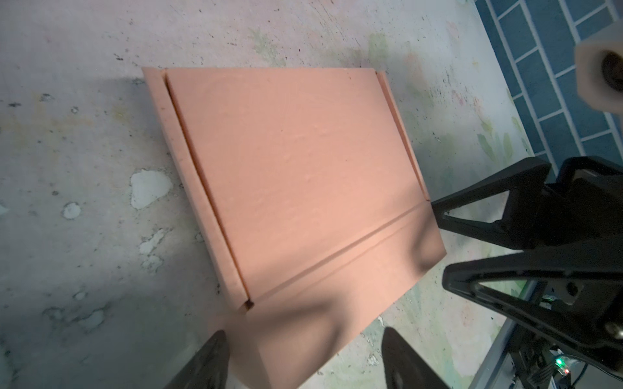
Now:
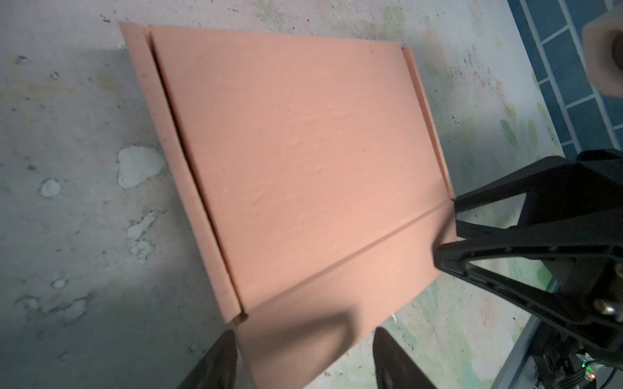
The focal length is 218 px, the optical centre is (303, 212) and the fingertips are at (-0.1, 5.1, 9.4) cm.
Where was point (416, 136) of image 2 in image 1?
[392, 147]
